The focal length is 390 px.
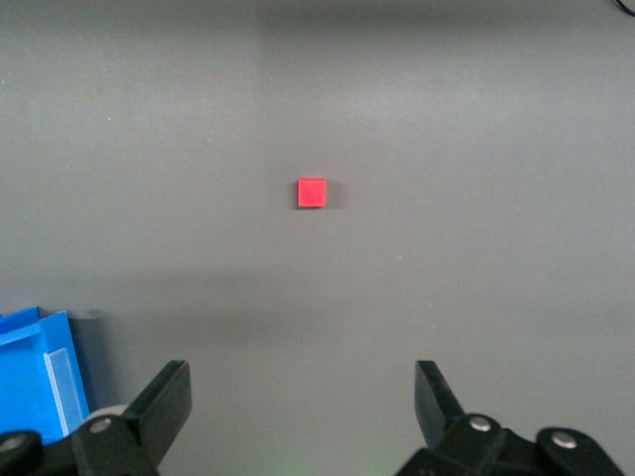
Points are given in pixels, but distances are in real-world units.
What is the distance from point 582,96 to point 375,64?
287 millimetres

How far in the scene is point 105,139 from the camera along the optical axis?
536mm

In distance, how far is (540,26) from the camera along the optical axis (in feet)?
1.650

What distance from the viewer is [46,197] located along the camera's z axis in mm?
553

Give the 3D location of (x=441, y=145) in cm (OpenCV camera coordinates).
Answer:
(16.8, -13.1, 53.4)

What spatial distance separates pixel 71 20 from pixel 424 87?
0.479 meters

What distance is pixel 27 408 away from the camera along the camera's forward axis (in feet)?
1.897

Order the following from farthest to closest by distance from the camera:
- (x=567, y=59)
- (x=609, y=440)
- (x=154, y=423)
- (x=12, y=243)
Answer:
(x=609, y=440), (x=12, y=243), (x=567, y=59), (x=154, y=423)

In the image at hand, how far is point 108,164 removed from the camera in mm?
543

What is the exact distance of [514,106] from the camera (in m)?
0.522

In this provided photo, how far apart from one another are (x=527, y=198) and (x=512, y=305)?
163mm

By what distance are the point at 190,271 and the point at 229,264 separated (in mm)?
60

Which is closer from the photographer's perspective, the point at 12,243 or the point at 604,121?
the point at 604,121

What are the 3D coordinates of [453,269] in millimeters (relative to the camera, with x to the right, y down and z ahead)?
(198, 44, 569)

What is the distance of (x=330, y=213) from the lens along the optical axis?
1.818 ft

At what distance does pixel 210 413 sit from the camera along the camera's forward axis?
620 mm

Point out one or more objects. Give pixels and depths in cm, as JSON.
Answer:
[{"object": "red cube", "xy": [311, 191], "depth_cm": 53.6}]

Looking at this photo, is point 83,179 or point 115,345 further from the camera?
point 115,345
